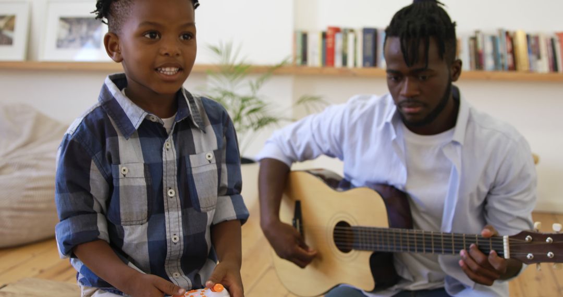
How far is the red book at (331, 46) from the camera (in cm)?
381.6
